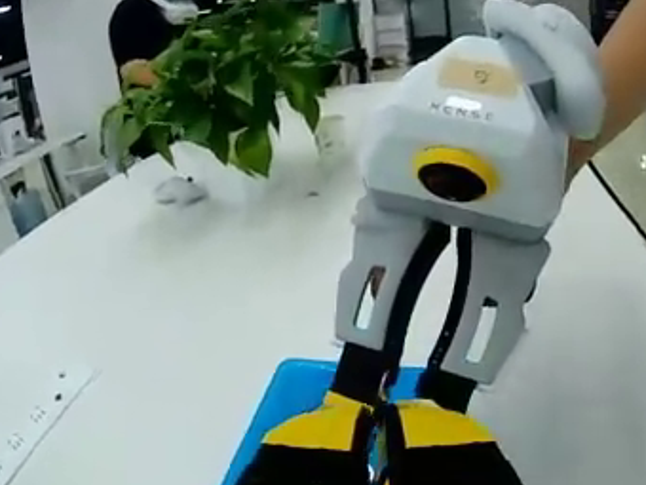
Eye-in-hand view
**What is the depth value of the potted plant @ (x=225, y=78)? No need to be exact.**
503 millimeters

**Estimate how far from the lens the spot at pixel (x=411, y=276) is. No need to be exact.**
168 millimeters

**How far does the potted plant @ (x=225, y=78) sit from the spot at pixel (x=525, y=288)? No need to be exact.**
482 millimeters

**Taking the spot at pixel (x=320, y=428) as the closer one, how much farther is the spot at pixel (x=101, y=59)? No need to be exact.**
2642 millimeters

